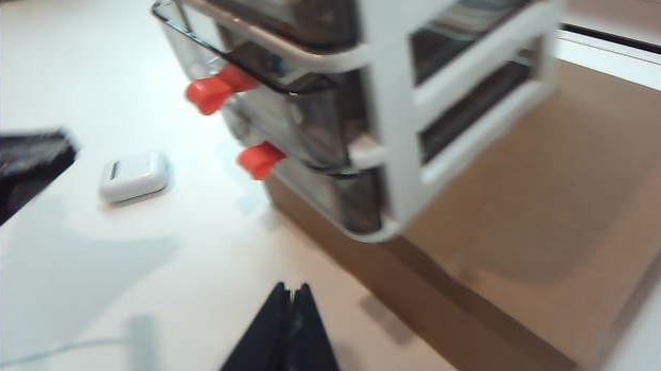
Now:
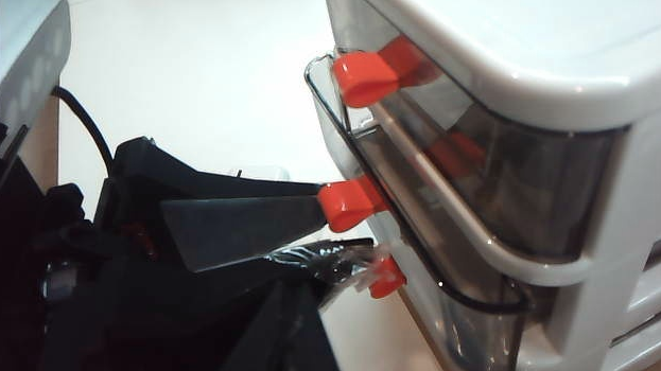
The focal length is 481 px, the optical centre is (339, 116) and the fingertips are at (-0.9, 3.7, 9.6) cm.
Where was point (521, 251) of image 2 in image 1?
[324, 50]
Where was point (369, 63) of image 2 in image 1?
out of view
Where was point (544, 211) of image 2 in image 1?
[324, 3]
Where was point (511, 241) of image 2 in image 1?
[316, 43]
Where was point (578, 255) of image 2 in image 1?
[358, 41]
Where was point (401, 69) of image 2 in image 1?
out of view
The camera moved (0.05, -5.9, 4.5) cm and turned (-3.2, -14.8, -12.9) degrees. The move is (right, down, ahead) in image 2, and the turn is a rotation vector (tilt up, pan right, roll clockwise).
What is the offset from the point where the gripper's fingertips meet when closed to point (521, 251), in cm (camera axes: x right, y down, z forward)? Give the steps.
Same point in image 1: (324, 50)
Lens distortion: small
Corrected for the turn = (324, 50) rotated by (3.2, 14.8, 12.9) degrees = (469, 33)
Disparity in y = 33 − 251 = -218 px
Pixels from centre = 33 − 116 = -83 px
Depth = (focal length × move down − pixels from centre × move ahead) / disparity = (481 × (-5.9) − (-83) × 4.5) / (-218) = (-2837.9 − (-373.5)) / (-218) = -2464.4 / (-218) = 11.3 cm
Right of the camera = (x − centre x) × depth / focal length = (521 − 339) × 11.3 / 481 = 4.3 cm
Down from the camera = (y − centre y) × depth / focal length = (251 − 116) × 11.3 / 481 = 3.2 cm
Offset = (right, down, depth) − fingertips = (4.3, 3.2, 11.3) − (-0.9, 3.7, 9.6) = (5.2, -0.5, 1.7) cm
Is that point where the fingertips would close? no
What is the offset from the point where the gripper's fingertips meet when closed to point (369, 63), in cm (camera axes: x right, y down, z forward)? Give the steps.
Same point in image 1: out of view, so can't triangulate
Estimated depth ≈ 14.1 cm
Right of the camera = (x − centre x) × depth / focal length = (369 − 339) × 14.1 / 481 = 0.9 cm
Down from the camera = (y − centre y) × depth / focal length = (63 − 116) × 14.1 / 481 = -1.6 cm
Offset = (right, down, depth) − fingertips = (0.9, -1.6, 14.1) − (-0.9, 3.7, 9.6) = (1.8, -5.3, 4.5) cm
Is that point where the fingertips would close? no
